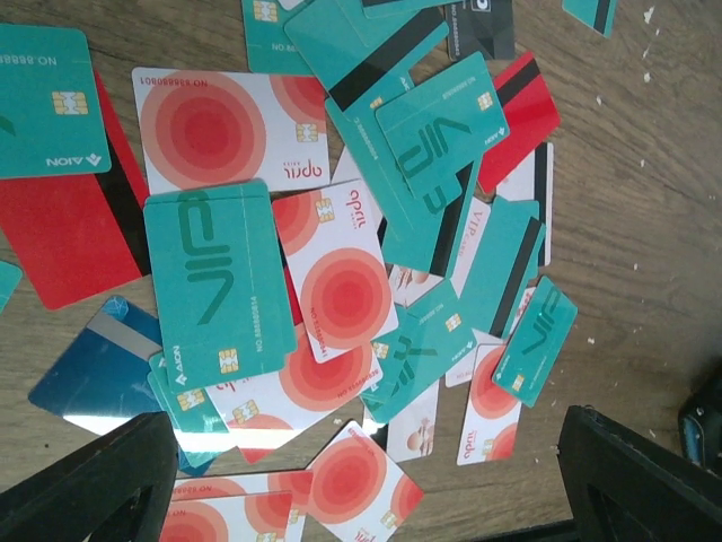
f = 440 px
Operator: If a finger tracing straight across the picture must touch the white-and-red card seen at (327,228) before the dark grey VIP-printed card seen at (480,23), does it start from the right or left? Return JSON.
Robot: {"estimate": "left"}
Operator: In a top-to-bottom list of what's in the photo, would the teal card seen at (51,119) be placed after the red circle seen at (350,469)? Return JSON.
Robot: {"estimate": "no"}
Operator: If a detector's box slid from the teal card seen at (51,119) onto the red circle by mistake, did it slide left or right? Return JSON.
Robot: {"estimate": "right"}
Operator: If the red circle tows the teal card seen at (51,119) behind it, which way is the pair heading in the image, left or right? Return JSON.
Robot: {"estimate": "right"}
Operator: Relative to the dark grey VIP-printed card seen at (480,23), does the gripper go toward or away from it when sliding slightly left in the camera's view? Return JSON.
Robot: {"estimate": "away from"}
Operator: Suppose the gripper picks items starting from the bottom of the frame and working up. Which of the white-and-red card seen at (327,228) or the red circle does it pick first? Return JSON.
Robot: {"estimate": "the red circle"}
